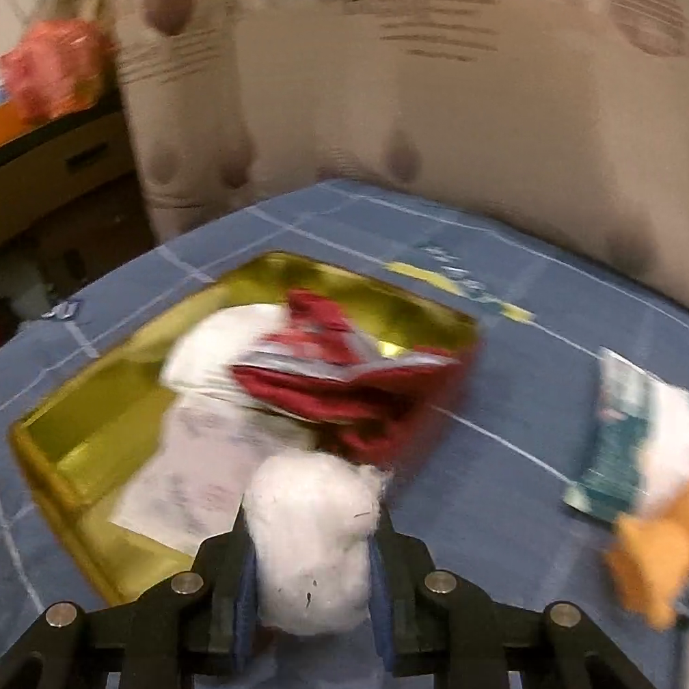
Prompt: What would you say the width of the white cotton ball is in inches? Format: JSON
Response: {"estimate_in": 1.1}

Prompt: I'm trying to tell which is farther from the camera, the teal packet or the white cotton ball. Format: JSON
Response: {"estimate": "teal packet"}

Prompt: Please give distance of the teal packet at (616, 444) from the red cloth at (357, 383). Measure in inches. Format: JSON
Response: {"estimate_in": 6.0}

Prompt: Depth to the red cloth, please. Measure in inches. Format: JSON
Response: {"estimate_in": 7.6}

